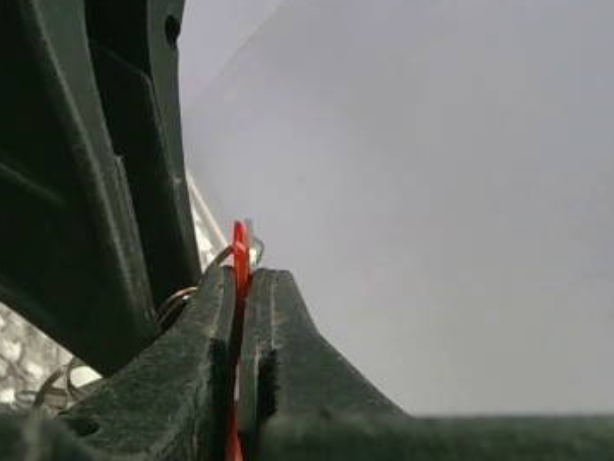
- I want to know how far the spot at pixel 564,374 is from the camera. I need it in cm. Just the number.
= 66.8
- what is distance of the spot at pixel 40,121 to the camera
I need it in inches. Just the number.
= 5.9
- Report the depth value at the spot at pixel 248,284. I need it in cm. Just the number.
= 13.6
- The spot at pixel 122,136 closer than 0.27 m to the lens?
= Yes
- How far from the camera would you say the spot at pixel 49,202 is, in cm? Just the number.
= 14.9
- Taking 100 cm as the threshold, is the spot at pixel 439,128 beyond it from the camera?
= No
